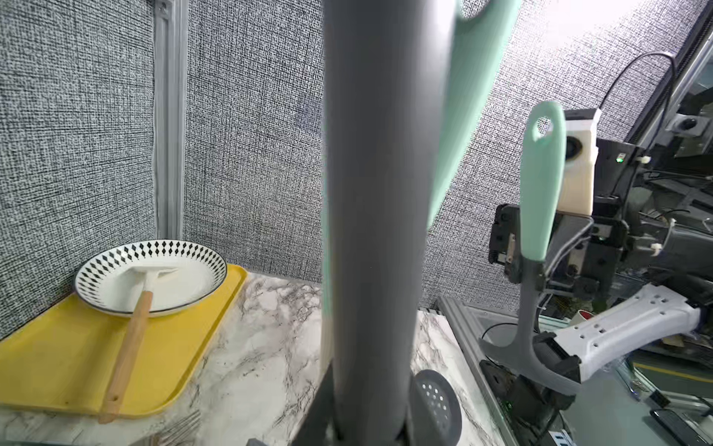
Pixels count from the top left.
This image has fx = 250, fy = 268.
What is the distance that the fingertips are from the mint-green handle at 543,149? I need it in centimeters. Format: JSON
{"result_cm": 13.9}
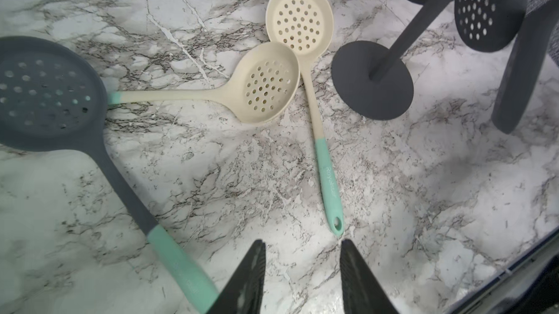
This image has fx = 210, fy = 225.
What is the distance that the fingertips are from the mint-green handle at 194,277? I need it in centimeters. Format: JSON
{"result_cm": 15.4}
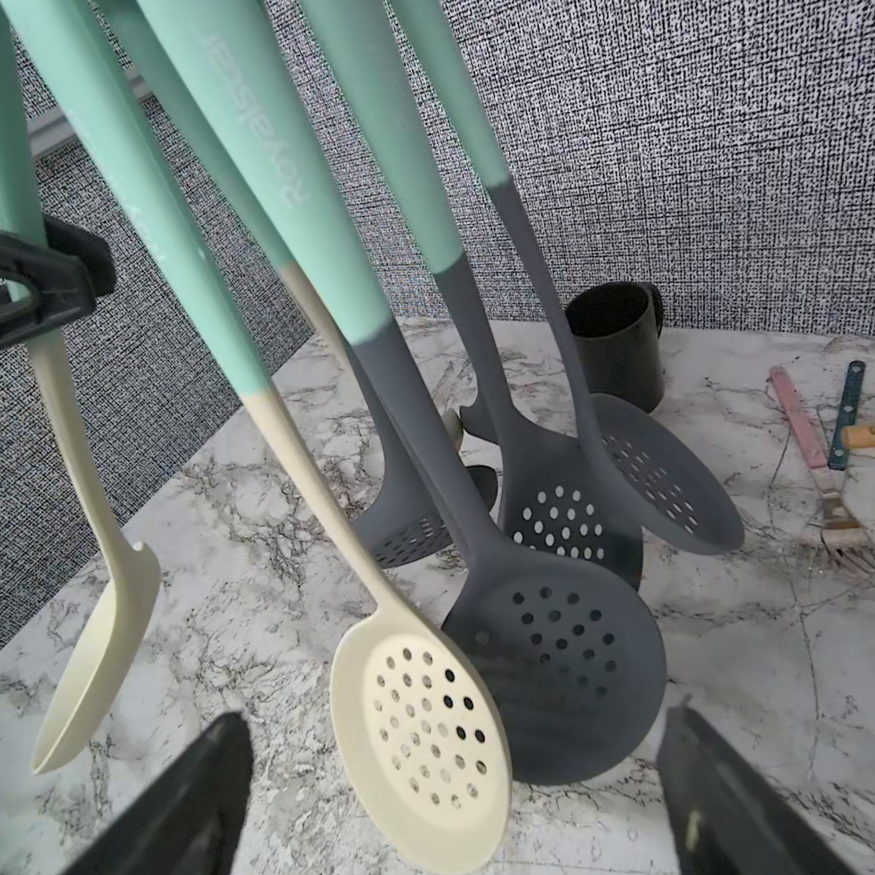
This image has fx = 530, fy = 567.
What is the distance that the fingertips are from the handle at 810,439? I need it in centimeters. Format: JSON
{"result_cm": 43.7}
